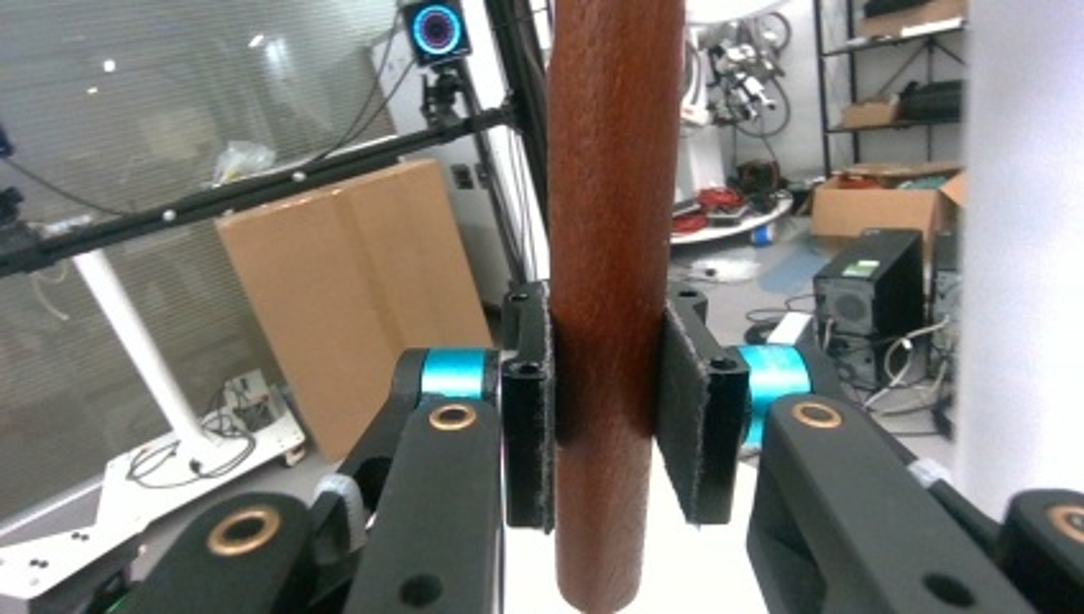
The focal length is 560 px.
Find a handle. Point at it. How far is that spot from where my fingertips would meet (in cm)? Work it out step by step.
Where the fingertips would meet: at (585, 338), depth ~ 11.2 cm
Handle: at (612, 308), depth ~ 9.1 cm
Ahead = object depth - fingertip depth = 9.1 - 11.2 = -2.1 cm
Right of the fingertips ~ 0.3 cm
Down from the fingertips ~ -0.6 cm
Straight-line distance = sqrt(ahead**2 + right**2 + down**2) = sqrt((-2.1)**2 + 0.3**2 + (-0.6)**2) = 2.2 cm
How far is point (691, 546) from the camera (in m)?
0.495
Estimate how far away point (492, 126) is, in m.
1.365
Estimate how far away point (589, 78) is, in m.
0.079
